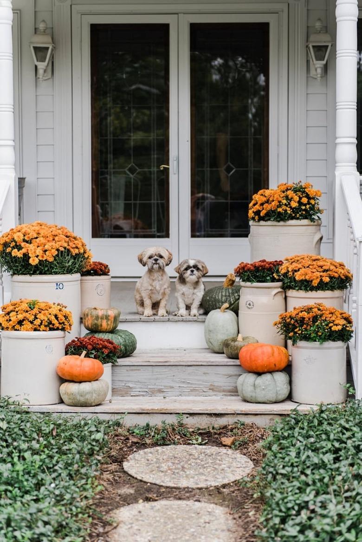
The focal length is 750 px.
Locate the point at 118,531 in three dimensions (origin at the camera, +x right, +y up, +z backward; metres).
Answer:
(-0.27, -1.11, -3.20)

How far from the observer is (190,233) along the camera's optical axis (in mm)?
7332

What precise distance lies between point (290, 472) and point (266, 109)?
181 inches

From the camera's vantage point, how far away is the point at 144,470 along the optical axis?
3865mm

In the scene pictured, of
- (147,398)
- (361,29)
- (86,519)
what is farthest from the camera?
(361,29)

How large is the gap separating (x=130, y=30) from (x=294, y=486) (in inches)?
206

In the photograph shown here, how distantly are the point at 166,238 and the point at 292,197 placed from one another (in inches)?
90.7

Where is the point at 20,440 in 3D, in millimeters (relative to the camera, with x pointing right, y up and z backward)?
(-818, -862, -3842)

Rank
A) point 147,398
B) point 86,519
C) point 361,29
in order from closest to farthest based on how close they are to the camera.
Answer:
point 86,519 < point 147,398 < point 361,29

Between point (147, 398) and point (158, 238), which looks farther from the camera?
point (158, 238)

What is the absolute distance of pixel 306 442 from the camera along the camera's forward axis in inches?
147

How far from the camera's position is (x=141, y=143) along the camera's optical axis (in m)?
7.31

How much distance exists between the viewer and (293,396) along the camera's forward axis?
4496 millimetres

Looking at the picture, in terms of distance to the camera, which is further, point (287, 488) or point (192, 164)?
point (192, 164)

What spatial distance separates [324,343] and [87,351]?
4.59 feet

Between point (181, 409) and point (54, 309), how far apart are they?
37.7 inches

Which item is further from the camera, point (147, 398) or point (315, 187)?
point (315, 187)

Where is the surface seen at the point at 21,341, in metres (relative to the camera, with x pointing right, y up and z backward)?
(-0.93, -0.41, -4.40)

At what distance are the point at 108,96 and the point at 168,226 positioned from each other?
1384 millimetres

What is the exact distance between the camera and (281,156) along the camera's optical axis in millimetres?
7285

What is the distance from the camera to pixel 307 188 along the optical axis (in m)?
5.32

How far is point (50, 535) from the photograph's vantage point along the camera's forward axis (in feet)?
9.68

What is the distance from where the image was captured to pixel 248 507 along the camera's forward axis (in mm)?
3408
